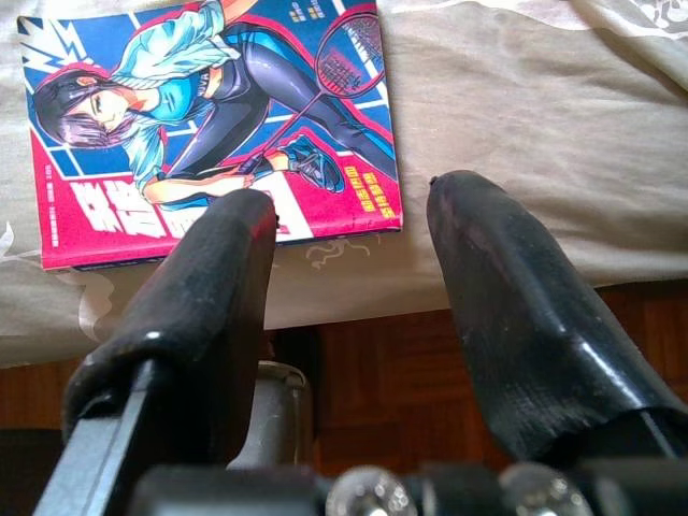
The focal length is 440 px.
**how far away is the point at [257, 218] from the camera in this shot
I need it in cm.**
7.9 centimeters.

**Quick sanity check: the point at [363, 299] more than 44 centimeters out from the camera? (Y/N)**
N.

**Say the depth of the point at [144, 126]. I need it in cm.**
24.5 centimeters.

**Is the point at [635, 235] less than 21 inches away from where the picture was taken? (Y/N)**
Y.

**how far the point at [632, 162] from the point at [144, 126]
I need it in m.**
0.285 meters.

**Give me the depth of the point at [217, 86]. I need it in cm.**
24.4 centimeters.

